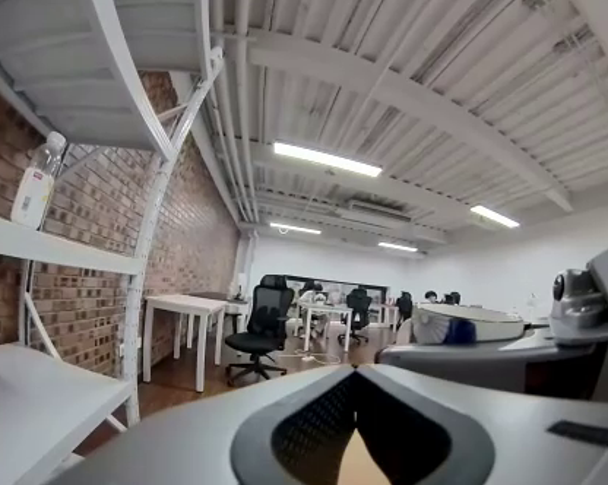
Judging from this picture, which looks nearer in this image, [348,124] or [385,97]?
[385,97]

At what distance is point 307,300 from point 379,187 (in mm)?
2332

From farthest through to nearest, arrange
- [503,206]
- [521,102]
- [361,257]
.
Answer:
1. [361,257]
2. [503,206]
3. [521,102]

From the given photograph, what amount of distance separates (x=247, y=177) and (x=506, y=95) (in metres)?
3.31

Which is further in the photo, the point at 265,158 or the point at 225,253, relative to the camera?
the point at 225,253

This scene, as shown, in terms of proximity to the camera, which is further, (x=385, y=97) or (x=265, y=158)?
(x=265, y=158)

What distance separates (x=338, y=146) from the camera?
2740mm

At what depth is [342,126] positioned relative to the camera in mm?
2428

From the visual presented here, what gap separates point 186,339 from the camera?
2.70 metres

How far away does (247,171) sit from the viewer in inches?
115.73

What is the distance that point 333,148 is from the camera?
2844 millimetres

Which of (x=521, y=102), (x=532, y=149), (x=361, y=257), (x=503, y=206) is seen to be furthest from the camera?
(x=361, y=257)

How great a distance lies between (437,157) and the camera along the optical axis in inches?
98.49

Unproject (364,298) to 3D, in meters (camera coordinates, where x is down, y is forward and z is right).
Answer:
(1.032, 3.831, 1.096)

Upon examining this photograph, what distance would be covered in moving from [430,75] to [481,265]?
391.8cm

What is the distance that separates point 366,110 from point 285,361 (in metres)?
3.08

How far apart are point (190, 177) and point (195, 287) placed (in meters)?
1.47

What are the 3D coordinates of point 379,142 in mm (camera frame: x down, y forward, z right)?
(-1273, 2544, 903)

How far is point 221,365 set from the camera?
2.26 m

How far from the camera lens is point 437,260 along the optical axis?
433.3cm

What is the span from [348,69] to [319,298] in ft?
10.23

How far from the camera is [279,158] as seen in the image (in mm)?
3042

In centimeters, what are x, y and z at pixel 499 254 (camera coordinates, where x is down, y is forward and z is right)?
(18.6, 335.4, 383.7)
